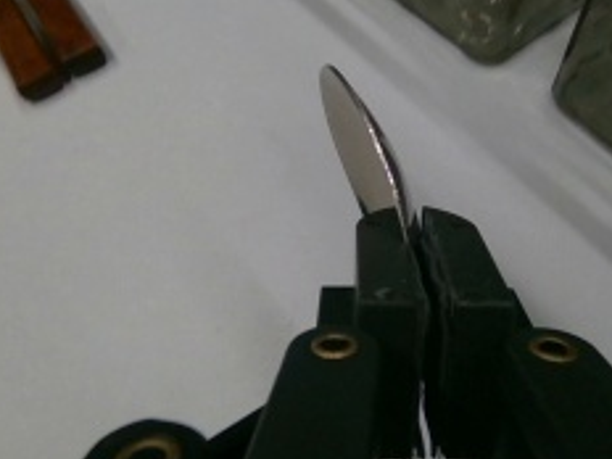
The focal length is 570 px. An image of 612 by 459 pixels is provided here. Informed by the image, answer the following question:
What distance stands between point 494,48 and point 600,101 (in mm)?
43

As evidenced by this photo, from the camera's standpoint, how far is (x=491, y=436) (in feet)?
0.246

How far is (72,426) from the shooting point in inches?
6.23

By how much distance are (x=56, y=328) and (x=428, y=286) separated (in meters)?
0.127

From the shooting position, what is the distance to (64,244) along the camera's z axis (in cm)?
18.7

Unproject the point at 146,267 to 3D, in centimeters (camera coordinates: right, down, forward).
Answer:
(-4.8, 1.2, 17.9)

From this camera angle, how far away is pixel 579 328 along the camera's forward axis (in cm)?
15.3

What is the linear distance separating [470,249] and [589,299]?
90 mm

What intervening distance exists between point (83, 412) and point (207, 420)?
3.4cm

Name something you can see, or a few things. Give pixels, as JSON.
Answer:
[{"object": "spoon", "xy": [362, 154]}]

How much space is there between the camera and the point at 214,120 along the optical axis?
205mm

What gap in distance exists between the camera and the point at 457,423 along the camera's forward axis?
0.247 ft

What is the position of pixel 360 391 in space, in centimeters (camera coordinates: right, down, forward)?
(0.6, 1.8, 6.2)

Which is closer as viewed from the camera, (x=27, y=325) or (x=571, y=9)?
(x=27, y=325)

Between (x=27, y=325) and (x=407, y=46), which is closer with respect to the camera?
(x=27, y=325)

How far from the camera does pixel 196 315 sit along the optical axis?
0.169m

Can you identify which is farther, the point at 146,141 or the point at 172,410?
the point at 146,141

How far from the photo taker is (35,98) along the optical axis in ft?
0.720
